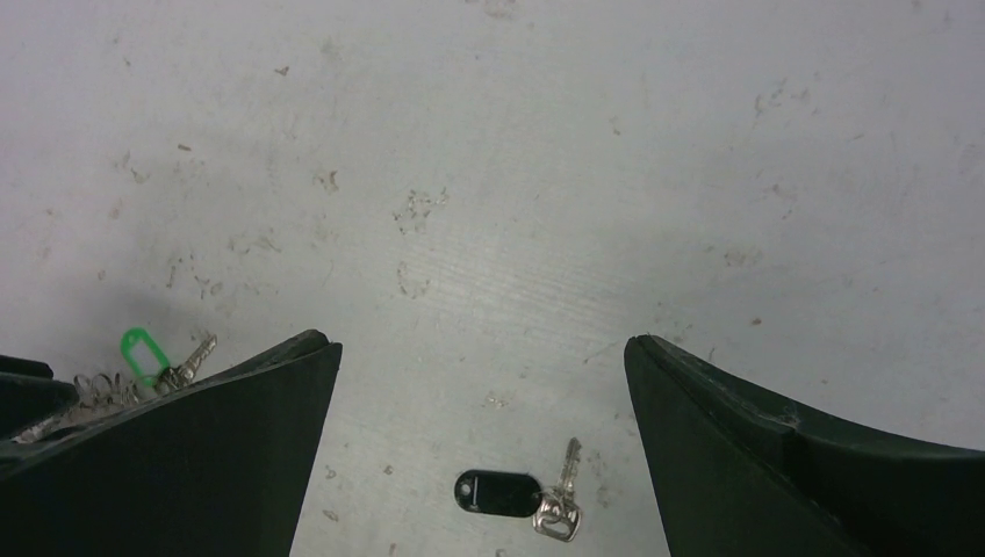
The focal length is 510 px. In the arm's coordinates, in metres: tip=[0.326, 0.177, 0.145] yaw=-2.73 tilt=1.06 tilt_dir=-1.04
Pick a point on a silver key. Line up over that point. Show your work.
Silver key: at (559, 513)
Where the gripper would land: (538, 353)
Error right in the picture ≈ 0.010 m
Error up in the picture ≈ -0.085 m
Picture right, in the arm's axes = (cos(yaw), sin(yaw)) = (cos(-2.73), sin(-2.73)) = (-0.916, -0.400)
Picture up, in the arm's axes = (-sin(yaw), cos(yaw)) = (0.400, -0.916)
Move = error right * picture right + error up * picture up = 0.010 * (-0.916, -0.400) + (-0.085) * (0.400, -0.916) = (-0.043, 0.074) m
New position = tip + move = (0.326, 0.177) + (-0.043, 0.074) = (0.283, 0.251) m
Distance to move = sqrt((-0.043)^2 + 0.074^2) = 0.086 m
Lined up to begin with (within 0.02 m)? 0.086 >= 0.02, so no
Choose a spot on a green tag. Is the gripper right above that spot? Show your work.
Green tag: at (142, 353)
Where the gripper would land: (538, 353)
Error right in the picture ≈ -0.273 m
Error up in the picture ≈ 0.002 m
Picture right, in the arm's axes = (cos(yaw), sin(yaw)) = (cos(-2.73), sin(-2.73)) = (-0.916, -0.400)
Picture up, in the arm's axes = (-sin(yaw), cos(yaw)) = (0.400, -0.916)
Move = error right * picture right + error up * picture up = -0.273 * (-0.916, -0.400) + 0.002 * (0.400, -0.916) = (0.251, 0.107) m
New position = tip + move = (0.326, 0.177) + (0.251, 0.107) = (0.577, 0.284) m
Distance to move = sqrt(0.251^2 + 0.107^2) = 0.273 m
Lined up (within 0.02 m)? 0.273 >= 0.02, so no
